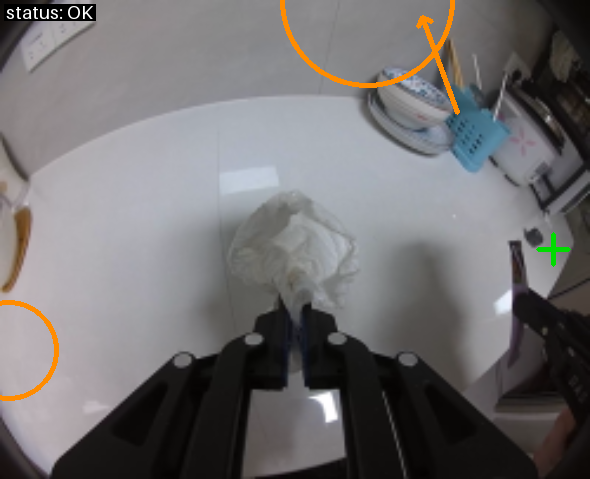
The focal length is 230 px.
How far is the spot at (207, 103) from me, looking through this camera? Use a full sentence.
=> The depth at the spot at (207, 103) is 337 mm.
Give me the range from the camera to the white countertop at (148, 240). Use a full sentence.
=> In camera coordinates, the white countertop at (148, 240) has a depth of 227 mm.
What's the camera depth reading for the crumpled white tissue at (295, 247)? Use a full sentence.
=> The depth of the crumpled white tissue at (295, 247) is 115 mm.
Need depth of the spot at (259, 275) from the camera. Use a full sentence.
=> The depth at the spot at (259, 275) is 114 mm.
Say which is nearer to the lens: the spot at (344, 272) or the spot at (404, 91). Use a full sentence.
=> Of the spot at (404, 91) and the spot at (344, 272), the one nearer the lens is the spot at (344, 272).
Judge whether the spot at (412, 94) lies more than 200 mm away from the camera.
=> Yep.
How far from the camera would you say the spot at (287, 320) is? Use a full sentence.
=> In camera coordinates, the spot at (287, 320) has a depth of 92 mm.
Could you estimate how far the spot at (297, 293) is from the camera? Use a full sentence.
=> Judging by eye, the spot at (297, 293) is 105 mm from the camera.
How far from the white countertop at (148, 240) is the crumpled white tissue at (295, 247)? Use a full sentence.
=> The actual distance between the crumpled white tissue at (295, 247) and the white countertop at (148, 240) is close to 204 mm.
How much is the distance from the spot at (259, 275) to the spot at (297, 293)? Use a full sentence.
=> The vector from the spot at (259, 275) to the spot at (297, 293) has a length of 23 mm.
